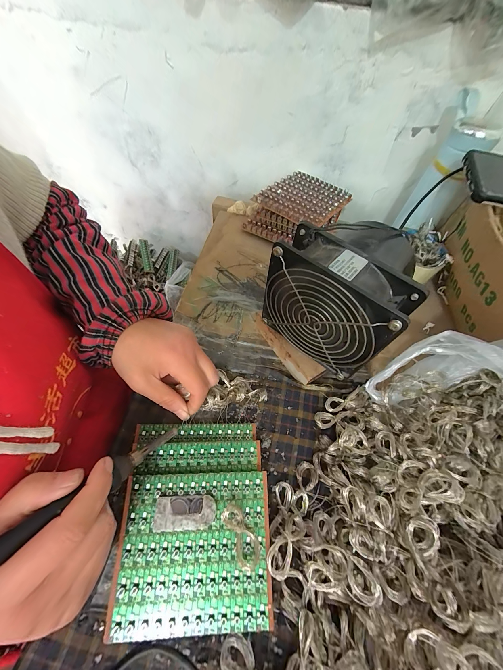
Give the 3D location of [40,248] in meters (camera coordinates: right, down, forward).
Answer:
(-0.235, -0.097, 0.268)

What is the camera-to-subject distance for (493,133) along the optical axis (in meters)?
0.292

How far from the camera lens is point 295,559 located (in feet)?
0.728

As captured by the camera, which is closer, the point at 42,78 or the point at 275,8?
the point at 275,8

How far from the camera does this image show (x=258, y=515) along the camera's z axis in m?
0.215

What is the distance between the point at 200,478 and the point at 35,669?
17.4cm

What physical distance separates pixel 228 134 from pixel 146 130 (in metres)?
0.168

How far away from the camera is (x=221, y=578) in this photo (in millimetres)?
196

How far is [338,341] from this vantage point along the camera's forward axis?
8.73 inches

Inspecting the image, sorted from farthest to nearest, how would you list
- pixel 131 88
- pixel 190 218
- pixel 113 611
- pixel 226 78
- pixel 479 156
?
pixel 190 218 > pixel 131 88 > pixel 226 78 > pixel 479 156 > pixel 113 611

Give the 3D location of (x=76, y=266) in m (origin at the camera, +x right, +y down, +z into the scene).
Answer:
(-0.186, -0.073, 0.255)

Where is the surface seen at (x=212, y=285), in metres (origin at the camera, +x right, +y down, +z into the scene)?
(-0.060, -0.077, 0.372)

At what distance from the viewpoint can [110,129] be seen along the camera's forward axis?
483 mm

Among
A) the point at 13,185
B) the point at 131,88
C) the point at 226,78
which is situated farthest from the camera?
the point at 131,88

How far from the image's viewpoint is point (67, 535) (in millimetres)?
139

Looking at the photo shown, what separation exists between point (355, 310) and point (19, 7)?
669 mm

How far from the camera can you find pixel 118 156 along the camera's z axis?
52.5cm

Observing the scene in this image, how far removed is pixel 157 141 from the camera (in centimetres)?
48.5

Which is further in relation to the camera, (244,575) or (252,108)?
(252,108)

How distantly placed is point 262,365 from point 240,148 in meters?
0.432

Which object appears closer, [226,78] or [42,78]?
[226,78]

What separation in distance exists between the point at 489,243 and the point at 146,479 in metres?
0.434

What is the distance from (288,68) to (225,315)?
0.379 m
